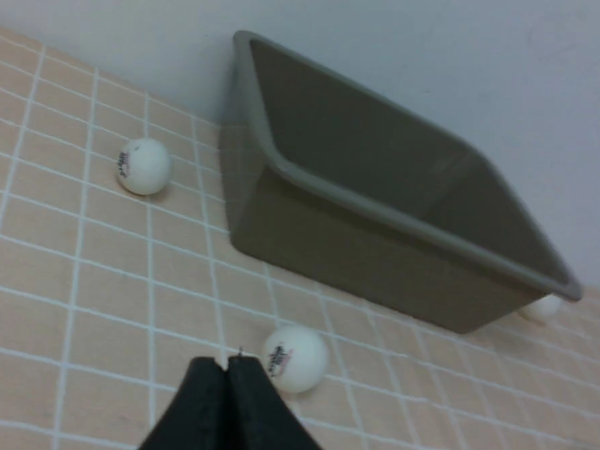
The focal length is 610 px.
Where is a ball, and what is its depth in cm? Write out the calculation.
Pixel: (294, 358)
Endpoints: (280, 328), (310, 388)
Size in the image = sqrt((310 - 280)^2 + (388 - 328)^2) = 67 px
Actual size ≈ 3.8 cm
Distance from the camera = focal length * actual size / size in the image = 610 * 3.8 / 67 = 34.6 cm
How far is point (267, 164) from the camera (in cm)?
38.3
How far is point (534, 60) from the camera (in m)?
0.59
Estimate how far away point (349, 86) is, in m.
0.56
